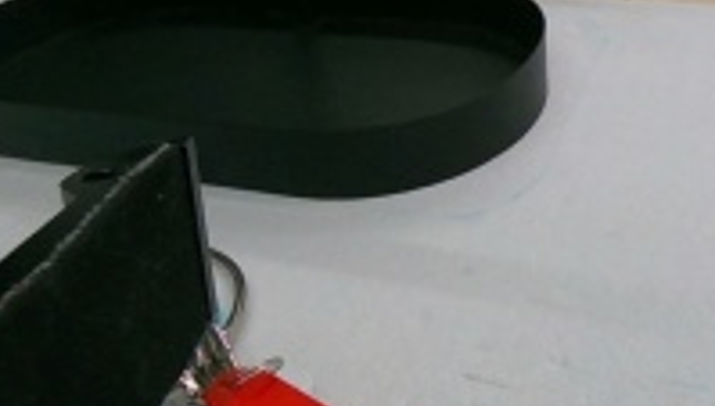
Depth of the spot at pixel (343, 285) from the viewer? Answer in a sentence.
The depth is 26.0 cm.
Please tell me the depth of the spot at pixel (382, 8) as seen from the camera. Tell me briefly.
Estimated at 41.4 cm.
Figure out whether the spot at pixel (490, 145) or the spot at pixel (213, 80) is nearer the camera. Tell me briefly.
Should be the spot at pixel (490, 145).
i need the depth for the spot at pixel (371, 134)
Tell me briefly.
Somewhere near 28.2 cm.
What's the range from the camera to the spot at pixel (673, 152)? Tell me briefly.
Looks like 28.3 cm.
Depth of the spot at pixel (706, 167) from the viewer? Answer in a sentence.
The camera is 27.3 cm from the spot at pixel (706, 167).
